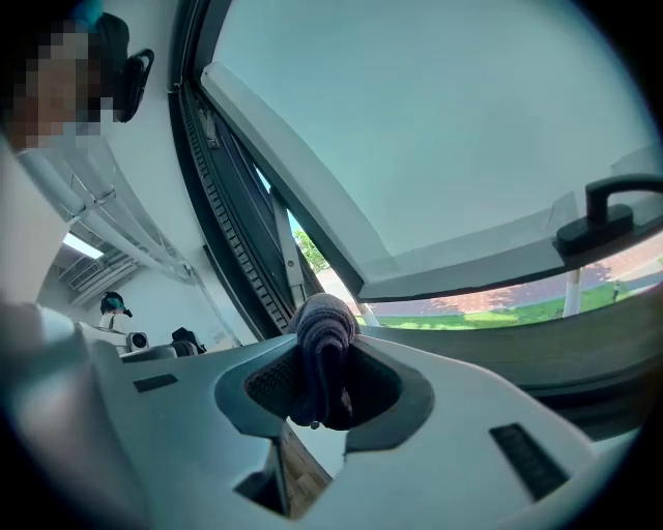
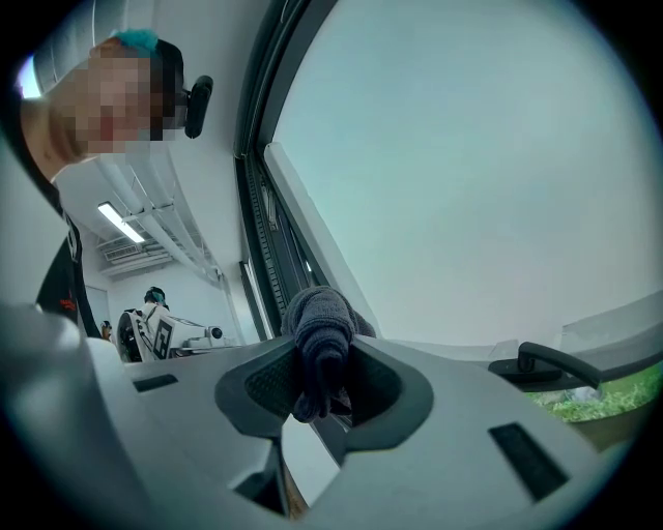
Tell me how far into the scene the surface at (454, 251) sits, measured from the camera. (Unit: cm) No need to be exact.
19 cm
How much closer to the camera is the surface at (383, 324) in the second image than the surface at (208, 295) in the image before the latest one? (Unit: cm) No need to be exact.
235 cm
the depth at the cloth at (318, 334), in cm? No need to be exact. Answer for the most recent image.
8 cm
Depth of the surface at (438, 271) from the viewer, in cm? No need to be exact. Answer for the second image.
22 cm
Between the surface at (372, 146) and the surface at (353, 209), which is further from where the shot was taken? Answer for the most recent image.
The surface at (353, 209)
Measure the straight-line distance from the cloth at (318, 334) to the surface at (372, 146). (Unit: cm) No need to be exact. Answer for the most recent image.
29 cm
